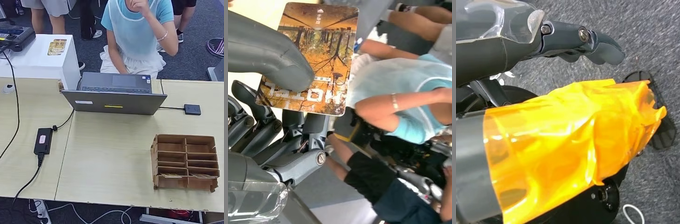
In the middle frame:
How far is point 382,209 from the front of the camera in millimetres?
1577

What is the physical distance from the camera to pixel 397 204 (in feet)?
5.064

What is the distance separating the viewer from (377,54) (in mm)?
1004

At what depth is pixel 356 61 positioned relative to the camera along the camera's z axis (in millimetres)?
992

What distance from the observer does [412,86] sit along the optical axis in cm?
86.1

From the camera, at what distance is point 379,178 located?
1653 mm

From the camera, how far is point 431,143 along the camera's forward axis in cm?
195.5

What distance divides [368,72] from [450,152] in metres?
1.311

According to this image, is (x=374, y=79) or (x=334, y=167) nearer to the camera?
(x=374, y=79)

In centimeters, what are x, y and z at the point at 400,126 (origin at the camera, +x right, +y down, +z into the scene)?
(22.8, 5.8, 82.8)

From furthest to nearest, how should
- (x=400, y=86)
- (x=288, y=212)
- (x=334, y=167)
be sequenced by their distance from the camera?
(x=334, y=167) → (x=288, y=212) → (x=400, y=86)

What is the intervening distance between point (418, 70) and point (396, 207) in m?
1.093

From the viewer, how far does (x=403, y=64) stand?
0.932 metres

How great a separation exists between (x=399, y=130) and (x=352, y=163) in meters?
0.981

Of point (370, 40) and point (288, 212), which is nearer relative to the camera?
point (370, 40)

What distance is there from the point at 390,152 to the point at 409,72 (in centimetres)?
115.5

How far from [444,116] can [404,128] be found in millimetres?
145

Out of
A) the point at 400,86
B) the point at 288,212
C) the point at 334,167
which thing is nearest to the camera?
the point at 400,86

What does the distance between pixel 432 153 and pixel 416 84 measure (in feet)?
3.949

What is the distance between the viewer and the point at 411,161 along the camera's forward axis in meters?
1.820

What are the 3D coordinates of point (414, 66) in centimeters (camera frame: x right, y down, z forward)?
(30.8, -19.1, 90.4)

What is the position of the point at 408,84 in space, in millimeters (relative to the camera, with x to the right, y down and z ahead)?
(272, -112, 870)

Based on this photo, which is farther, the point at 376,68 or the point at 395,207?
the point at 395,207
